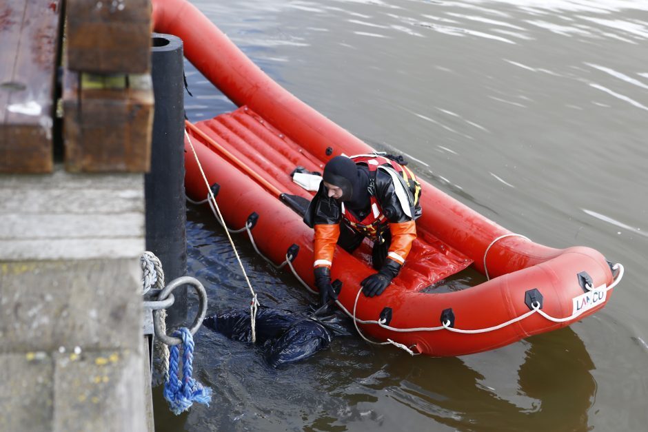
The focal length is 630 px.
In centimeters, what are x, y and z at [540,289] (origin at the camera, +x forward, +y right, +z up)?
(355, 123, -41)

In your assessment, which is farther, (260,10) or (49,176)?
(260,10)

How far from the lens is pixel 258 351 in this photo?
12.6 feet

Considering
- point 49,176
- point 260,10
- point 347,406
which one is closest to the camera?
point 49,176

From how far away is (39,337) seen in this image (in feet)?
4.07

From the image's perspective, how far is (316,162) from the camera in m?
5.46

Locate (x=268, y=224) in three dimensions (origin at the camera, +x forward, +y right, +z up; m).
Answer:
(4.65, -0.41, -0.06)

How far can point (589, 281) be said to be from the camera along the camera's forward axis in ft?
11.8

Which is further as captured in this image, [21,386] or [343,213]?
[343,213]

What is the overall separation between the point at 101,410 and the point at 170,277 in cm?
189

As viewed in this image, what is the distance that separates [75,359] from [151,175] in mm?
1686

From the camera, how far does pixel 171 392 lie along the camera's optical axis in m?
2.50

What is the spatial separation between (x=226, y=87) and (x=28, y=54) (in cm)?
485

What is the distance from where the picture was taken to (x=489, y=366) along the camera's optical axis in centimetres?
401

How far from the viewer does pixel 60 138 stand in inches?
49.5

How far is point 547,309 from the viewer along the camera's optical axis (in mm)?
3523

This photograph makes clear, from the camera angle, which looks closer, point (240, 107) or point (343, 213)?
point (343, 213)

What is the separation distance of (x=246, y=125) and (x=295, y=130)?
517mm

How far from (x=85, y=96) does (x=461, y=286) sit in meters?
3.93

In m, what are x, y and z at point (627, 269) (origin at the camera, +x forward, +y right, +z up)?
(5.02, 2.43, -0.43)

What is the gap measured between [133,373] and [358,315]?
287cm

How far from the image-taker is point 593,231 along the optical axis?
552 cm

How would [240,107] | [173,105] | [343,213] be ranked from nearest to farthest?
1. [173,105]
2. [343,213]
3. [240,107]
